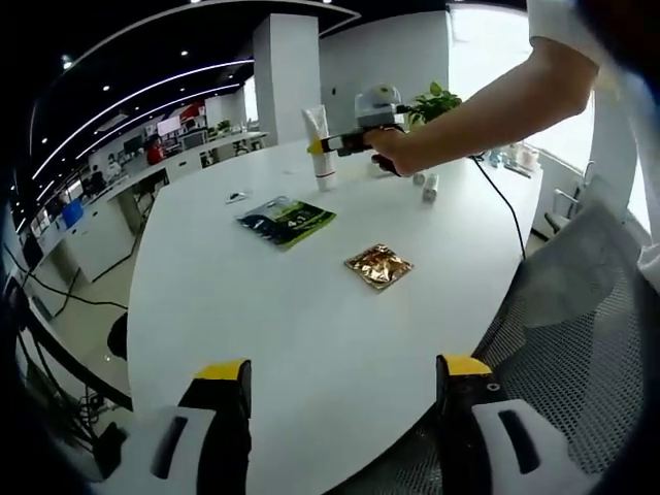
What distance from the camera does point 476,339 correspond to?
0.173 metres

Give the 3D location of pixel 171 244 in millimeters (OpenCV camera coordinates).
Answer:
(-321, -30, 322)

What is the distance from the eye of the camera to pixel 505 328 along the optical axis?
181 mm

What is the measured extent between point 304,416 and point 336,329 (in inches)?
3.38

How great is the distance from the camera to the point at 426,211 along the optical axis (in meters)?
0.368

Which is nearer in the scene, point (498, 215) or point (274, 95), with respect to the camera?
point (498, 215)

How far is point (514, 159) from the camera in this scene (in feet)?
3.089

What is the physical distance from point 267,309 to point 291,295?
31 mm

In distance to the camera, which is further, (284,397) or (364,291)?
(364,291)

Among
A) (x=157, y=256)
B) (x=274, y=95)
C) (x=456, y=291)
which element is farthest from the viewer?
(x=274, y=95)

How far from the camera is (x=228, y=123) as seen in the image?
3.884 metres

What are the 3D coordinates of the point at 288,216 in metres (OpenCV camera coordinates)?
(-0.089, -0.076, 0.360)

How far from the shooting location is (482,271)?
0.803 feet

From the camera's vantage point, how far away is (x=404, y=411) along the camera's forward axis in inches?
5.20

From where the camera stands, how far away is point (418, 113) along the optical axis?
37.29 inches

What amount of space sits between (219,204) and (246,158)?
1.709 ft

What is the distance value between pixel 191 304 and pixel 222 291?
46 millimetres
